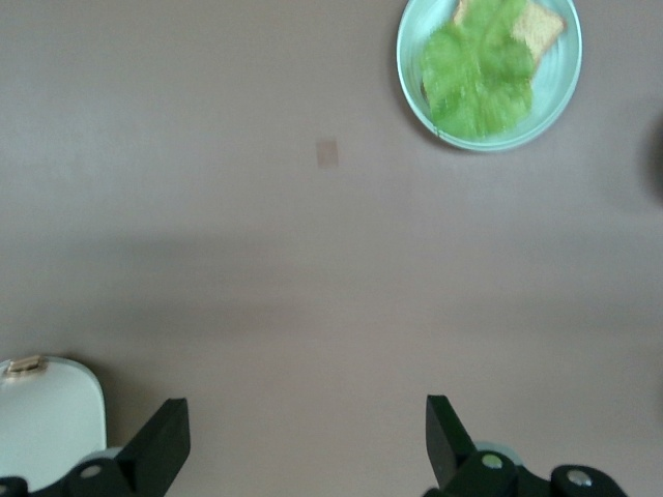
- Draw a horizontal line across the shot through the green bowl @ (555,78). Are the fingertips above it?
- no
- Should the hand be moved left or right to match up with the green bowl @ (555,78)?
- right
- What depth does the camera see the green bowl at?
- about 17.0 inches
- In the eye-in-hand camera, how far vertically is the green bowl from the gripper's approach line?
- 9.0 inches up
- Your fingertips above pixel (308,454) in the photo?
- yes
